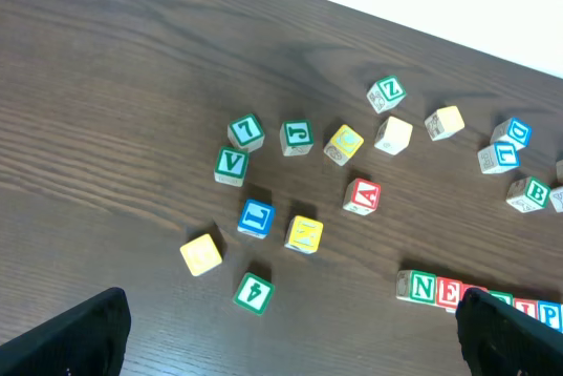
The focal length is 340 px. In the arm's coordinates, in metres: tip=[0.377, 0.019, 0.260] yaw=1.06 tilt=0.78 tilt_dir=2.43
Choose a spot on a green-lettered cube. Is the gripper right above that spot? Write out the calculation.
Green-lettered cube: pixel (254, 292)
Spot straight below the gripper: (239, 297)
Error right in the picture ≈ 0.013 m
Error up in the picture ≈ 0.005 m
Picture right, in the arm's axes = (cos(yaw), sin(yaw)) = (cos(1.06), sin(1.06)) = (0.489, 0.872)
Picture up, in the arm's axes = (-sin(yaw), cos(yaw)) = (-0.872, 0.489)
Move = error right × picture right + error up × picture up = 0.013 × (0.489, 0.872) + 0.005 × (-0.872, 0.489) = (0.002, 0.014) m
Target = tip + move = (0.377, 0.019) + (0.002, 0.014) = (0.379, 0.033) m
Distance to move = √(0.002² + 0.014²) = 0.014 m
Lined up (within 0.02 m)? 0.014 < 0.02, so yes
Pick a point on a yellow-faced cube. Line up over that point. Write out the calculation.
Yellow-faced cube: pixel (200, 254)
Spot straight below the gripper: (239, 297)
Error right in the picture ≈ -0.039 m
Error up in the picture ≈ 0.038 m
Picture right, in the arm's axes = (cos(yaw), sin(yaw)) = (cos(1.06), sin(1.06)) = (0.489, 0.872)
Picture up, in the arm's axes = (-sin(yaw), cos(yaw)) = (-0.872, 0.489)
Move = error right × picture right + error up × picture up = -0.039 × (0.489, 0.872) + 0.038 × (-0.872, 0.489) = (-0.052, -0.015) m
Target = tip + move = (0.377, 0.019) + (-0.052, -0.015) = (0.325, 0.004) m
Distance to move = √((-0.052)² + (-0.015)²) = 0.054 m
Lined up before the move (within 0.02 m)? 0.054 ≥ 0.02, so no
